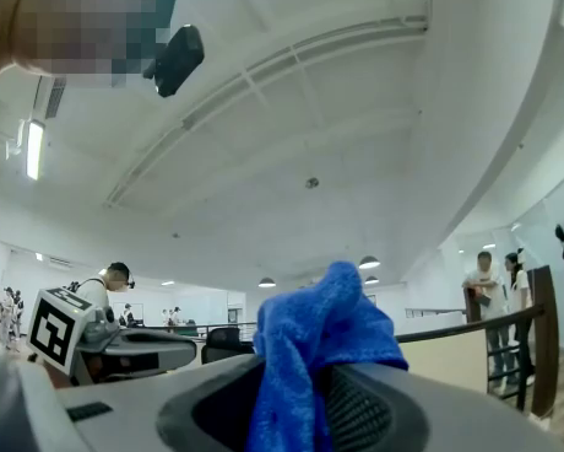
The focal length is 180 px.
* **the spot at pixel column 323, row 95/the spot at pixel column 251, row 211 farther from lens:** The spot at pixel column 251, row 211
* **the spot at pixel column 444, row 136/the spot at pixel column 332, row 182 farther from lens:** The spot at pixel column 332, row 182
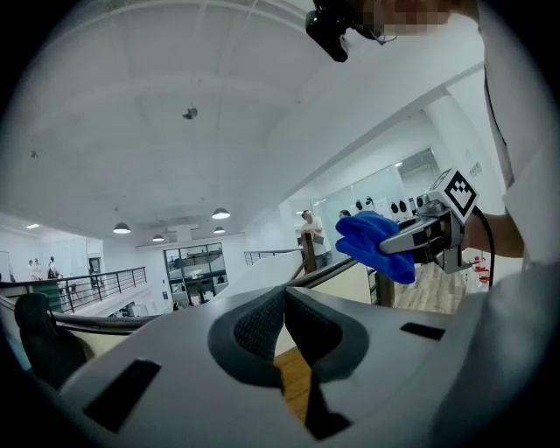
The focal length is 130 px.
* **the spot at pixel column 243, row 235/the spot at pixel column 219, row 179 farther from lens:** The spot at pixel column 243, row 235
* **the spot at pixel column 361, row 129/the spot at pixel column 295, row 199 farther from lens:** The spot at pixel column 295, row 199
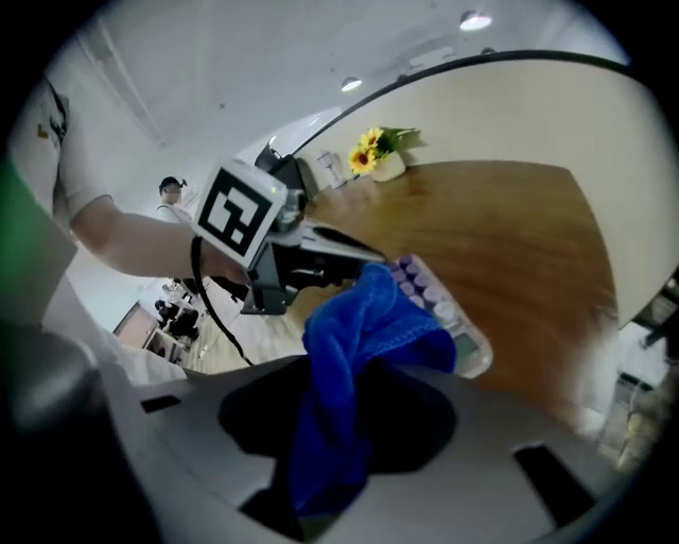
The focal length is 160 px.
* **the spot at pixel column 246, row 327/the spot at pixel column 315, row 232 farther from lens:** The spot at pixel column 246, row 327
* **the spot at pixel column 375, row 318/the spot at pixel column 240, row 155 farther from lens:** The spot at pixel column 240, row 155
